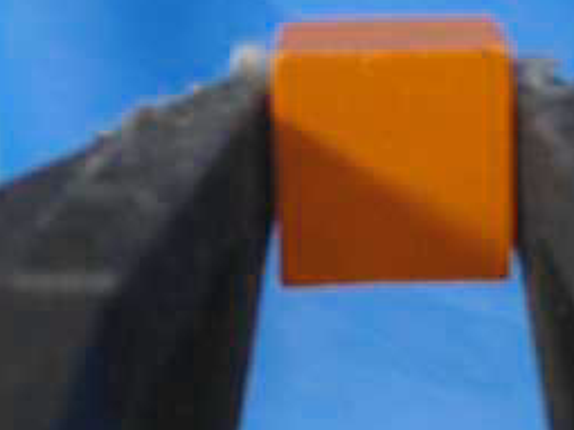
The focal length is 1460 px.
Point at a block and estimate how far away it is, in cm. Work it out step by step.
Pixel: (392, 111)
Edges: (275, 154), (511, 146)
Size in pixels = √((511 − 275)² + (154 − 146)²) = 236 px
Physical size ≈ 2.2 cm
Distance from the camera = focal length × physical size ÷ size in pixels = 1460 × 2.2 ÷ 236 = 13.6 cm
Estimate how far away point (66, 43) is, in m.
0.373
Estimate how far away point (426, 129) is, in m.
0.138
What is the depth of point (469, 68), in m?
0.137
